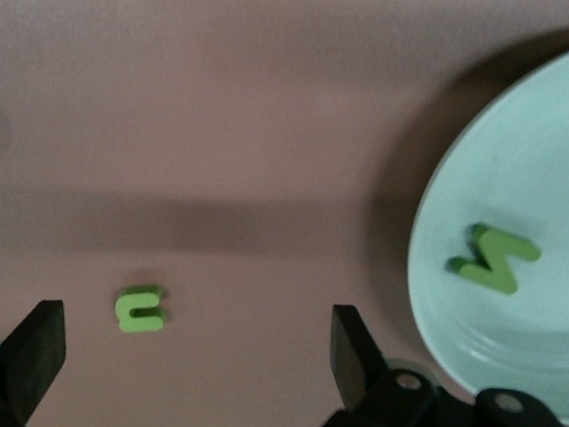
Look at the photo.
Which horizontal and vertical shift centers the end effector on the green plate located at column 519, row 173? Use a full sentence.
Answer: Before approaching the green plate located at column 519, row 173, the arm must first move 6.0 inches to the right and 1.9 inches up.
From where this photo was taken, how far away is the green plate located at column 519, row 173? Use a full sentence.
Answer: The camera depth at the green plate located at column 519, row 173 is 8.6 inches.
